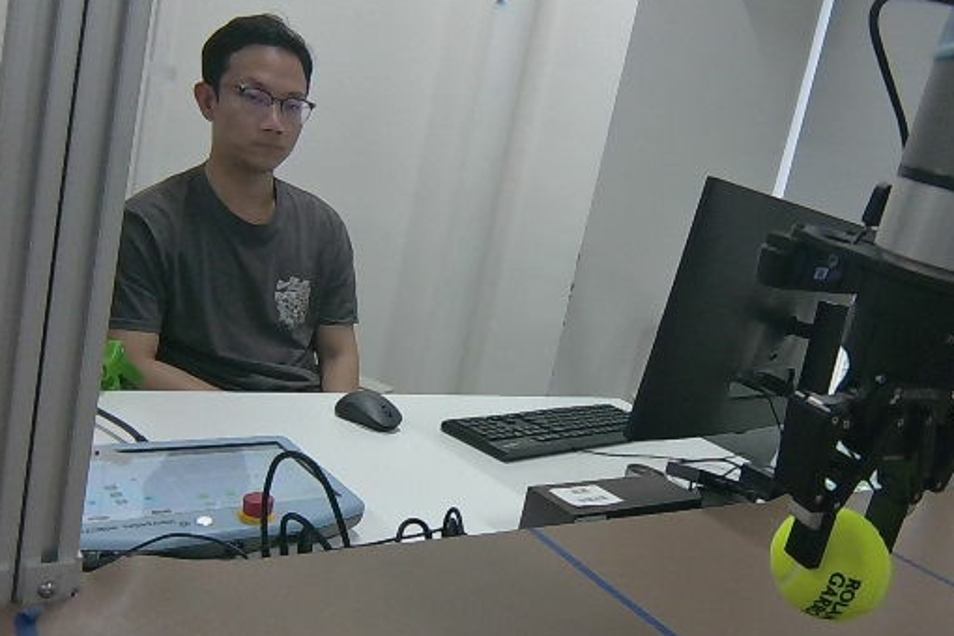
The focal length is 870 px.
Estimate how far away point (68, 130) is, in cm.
46.1
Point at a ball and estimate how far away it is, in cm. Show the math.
Location: (848, 588)
Endpoints: (774, 575), (888, 558)
Apparent size = √((888 - 774)² + (575 - 558)²) = 115 px
Actual size ≈ 6.6 cm
Distance = focal length · actual size / apparent size = 870 · 6.6 / 115 = 49.9 cm
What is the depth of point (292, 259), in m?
1.649
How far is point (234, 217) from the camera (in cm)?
156.5
